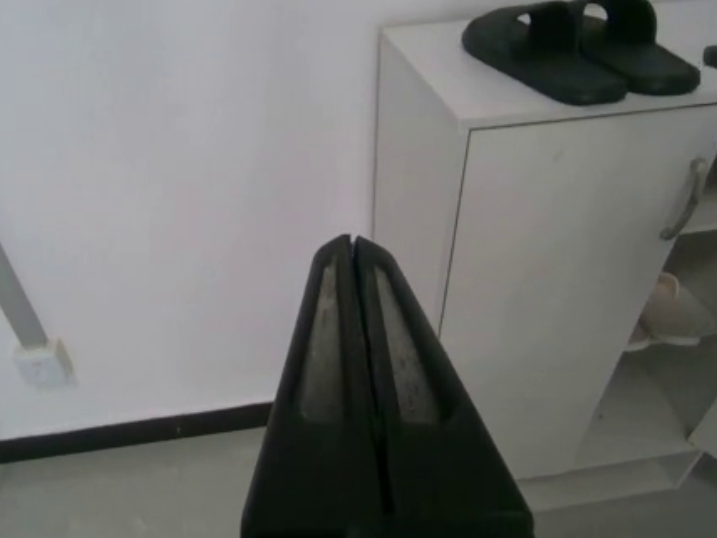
Does the gap between the lens and the white cabinet near <545, 289> exceed 30 cm?
A: Yes B: No
-> A
Measure the straight-line distance from the white cabinet near <545, 289> to point <223, 453>.
A: 19.2 cm B: 10.5 cm C: 64.5 cm D: 35.2 cm
-> C
Point <625, 493> vs point <10, 393>: is the first one nearer the camera?
A: Yes B: No
-> B
At what distance from the camera does point <129, 181> appear?
A: 65.4 cm B: 41.6 cm
-> A
Does point <86, 351> appear deeper in the image than point <562, 210>?
A: No B: Yes
-> B
In three-dimensional space, how far apart are the floor near <109, 490> and point <679, 339>?
A: 89.5 cm B: 18.5 cm C: 40.7 cm
-> A
